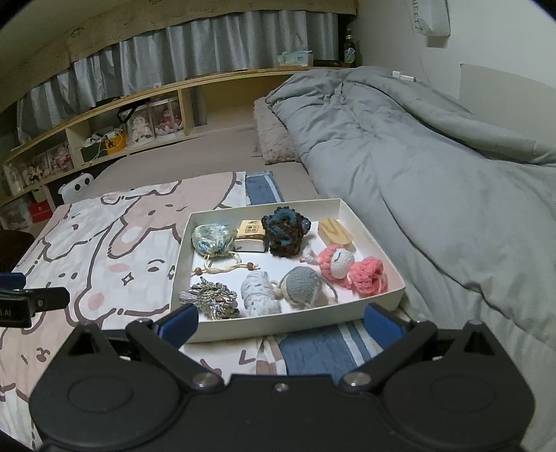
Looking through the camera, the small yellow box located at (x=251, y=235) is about 0.468 m away.
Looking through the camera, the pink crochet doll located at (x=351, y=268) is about 0.375 m away.
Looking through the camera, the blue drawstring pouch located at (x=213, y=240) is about 0.447 m away.
